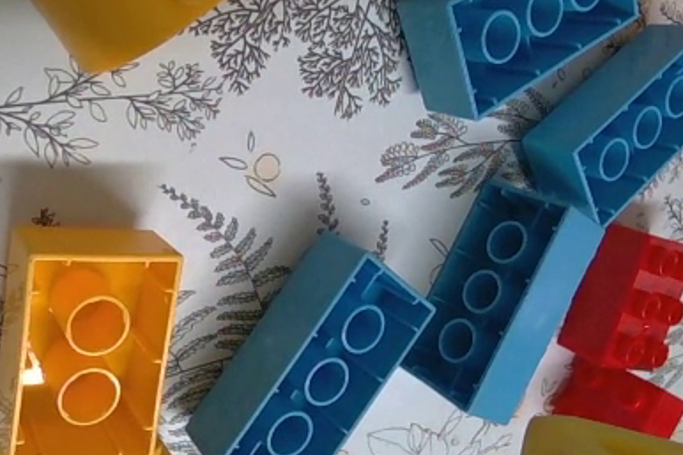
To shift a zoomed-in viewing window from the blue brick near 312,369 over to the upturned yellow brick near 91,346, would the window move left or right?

Left

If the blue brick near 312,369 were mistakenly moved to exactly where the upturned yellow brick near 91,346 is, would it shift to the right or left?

Left

